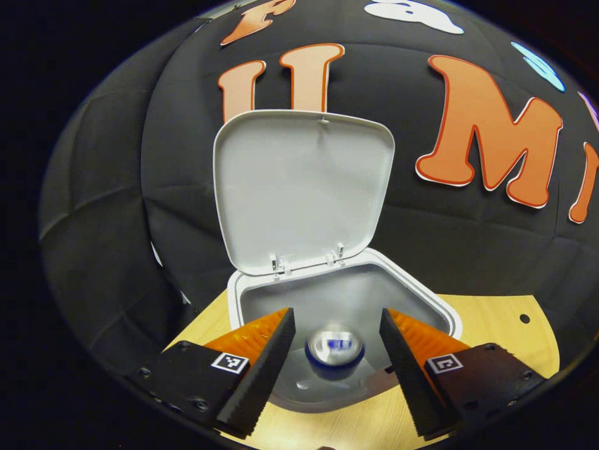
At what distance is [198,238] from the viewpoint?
63.0cm

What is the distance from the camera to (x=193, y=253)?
66.3 centimetres

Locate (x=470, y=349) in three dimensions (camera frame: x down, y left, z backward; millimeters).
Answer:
(65, -73, -47)

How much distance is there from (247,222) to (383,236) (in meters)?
0.328

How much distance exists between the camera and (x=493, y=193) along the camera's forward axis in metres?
0.258

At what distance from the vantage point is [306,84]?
11.16 inches

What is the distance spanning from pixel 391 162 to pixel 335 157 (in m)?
0.086

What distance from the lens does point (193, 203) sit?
0.541 m

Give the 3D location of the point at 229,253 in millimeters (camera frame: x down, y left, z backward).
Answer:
(34, 78, -209)

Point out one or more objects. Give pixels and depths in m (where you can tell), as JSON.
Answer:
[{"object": "pop can", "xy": [334, 348]}, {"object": "white desktop bin", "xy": [439, 305], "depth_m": 0.163}]

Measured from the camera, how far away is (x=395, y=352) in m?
0.080

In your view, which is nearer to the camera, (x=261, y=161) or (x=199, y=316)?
(x=261, y=161)

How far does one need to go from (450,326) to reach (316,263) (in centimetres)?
18.7

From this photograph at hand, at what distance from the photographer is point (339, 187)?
0.735 feet

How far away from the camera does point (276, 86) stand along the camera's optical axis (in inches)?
12.51

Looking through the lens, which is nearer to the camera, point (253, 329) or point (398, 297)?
point (253, 329)

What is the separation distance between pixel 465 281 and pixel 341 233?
0.499 m

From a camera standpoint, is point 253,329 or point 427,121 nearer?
point 253,329
